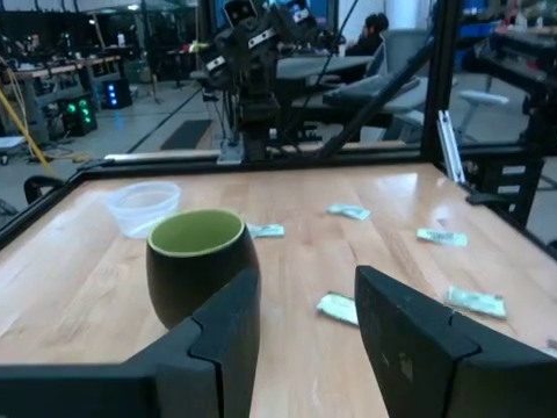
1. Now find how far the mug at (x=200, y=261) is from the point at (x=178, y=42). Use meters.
5.02m
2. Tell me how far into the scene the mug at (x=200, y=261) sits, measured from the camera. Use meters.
0.30m
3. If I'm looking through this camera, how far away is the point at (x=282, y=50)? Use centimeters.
59cm
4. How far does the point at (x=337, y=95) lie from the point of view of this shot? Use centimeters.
102cm
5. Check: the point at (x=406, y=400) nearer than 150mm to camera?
Yes
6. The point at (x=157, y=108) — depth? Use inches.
187in
